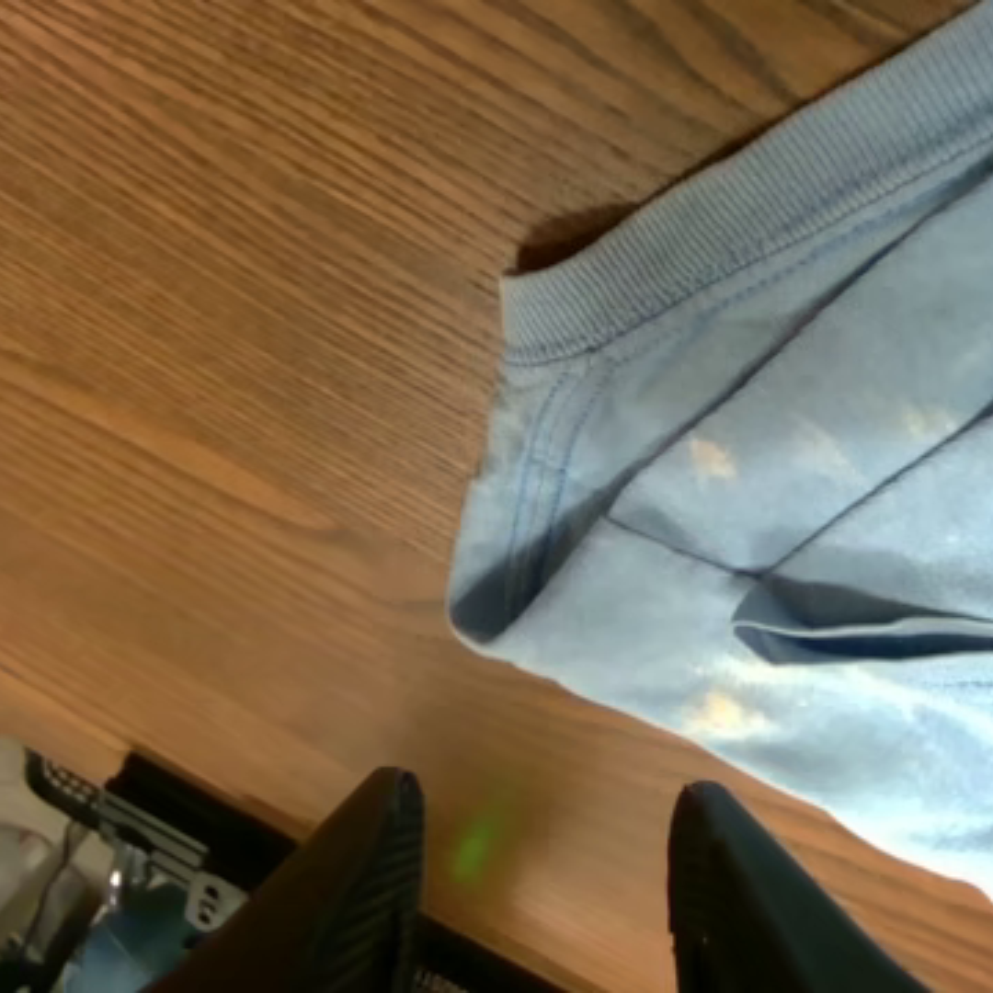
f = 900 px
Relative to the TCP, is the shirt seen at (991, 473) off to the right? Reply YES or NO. YES
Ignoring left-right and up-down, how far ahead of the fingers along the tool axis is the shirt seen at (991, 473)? 8.2 centimeters
